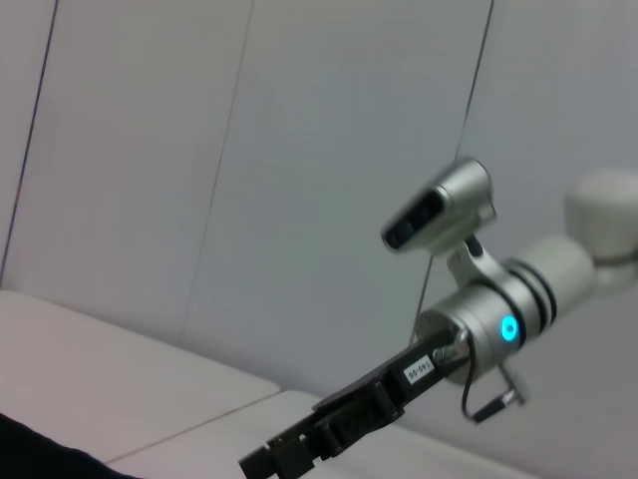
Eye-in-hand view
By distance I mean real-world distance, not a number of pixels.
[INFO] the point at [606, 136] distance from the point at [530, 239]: 16 cm.
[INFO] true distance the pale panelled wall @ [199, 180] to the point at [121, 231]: 18 cm.
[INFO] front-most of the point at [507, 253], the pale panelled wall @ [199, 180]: The point at [507, 253].
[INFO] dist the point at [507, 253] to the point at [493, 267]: 35 cm.
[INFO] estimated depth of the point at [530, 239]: 83 cm.
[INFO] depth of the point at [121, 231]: 108 cm.
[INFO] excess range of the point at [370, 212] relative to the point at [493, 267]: 40 cm.
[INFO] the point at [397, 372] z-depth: 45 cm.
